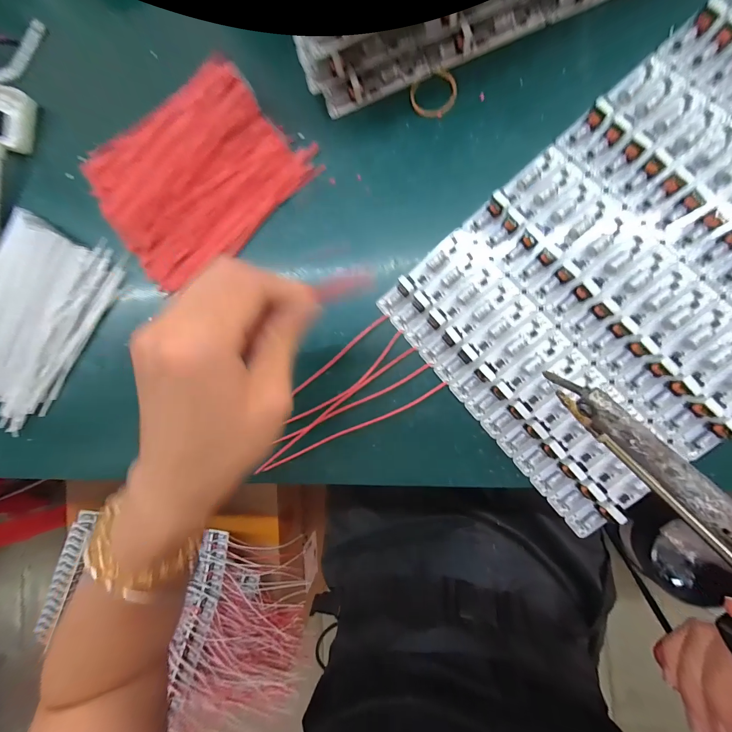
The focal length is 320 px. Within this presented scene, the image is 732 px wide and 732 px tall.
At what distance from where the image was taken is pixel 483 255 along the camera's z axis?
209 mm

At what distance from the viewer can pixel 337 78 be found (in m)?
0.216

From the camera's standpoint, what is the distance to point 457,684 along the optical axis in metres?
0.218

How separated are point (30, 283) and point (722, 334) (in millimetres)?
495

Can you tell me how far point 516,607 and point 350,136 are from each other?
40.7 cm

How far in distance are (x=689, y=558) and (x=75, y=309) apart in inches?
45.42

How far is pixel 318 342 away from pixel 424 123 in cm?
17.0

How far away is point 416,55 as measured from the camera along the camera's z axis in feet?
0.728

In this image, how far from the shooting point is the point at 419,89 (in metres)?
0.221

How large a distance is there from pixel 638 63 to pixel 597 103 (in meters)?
0.046

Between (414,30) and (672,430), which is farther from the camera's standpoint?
(414,30)

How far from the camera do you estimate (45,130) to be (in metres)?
0.286

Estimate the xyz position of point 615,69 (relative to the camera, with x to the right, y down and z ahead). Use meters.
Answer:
(0.158, -0.187, 0.199)

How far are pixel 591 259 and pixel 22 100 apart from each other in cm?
47.1

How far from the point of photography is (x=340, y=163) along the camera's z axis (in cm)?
23.1

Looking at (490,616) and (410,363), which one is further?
(490,616)

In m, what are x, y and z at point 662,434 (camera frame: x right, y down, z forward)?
(0.174, 0.041, 0.185)

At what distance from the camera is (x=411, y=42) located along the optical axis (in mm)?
211

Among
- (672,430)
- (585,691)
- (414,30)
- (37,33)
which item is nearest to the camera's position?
(672,430)

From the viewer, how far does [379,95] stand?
8.92 inches

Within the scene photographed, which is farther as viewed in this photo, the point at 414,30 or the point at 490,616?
the point at 490,616

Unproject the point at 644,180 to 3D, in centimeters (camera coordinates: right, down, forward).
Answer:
(16.7, -11.1, 18.9)

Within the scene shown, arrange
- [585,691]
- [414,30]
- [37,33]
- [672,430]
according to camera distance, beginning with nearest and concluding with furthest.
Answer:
[672,430], [414,30], [585,691], [37,33]
